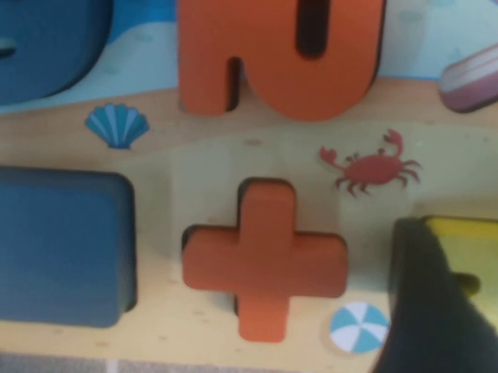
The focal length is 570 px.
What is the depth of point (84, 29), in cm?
10.7
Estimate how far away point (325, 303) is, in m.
0.13
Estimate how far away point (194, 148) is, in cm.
11.9
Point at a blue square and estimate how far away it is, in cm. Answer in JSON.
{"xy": [68, 226], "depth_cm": 11.8}
